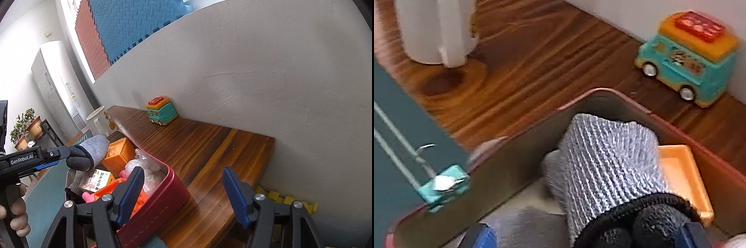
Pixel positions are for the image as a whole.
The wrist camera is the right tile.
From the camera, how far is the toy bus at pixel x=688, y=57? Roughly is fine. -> 34 cm
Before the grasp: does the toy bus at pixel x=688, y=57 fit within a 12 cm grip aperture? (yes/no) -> yes
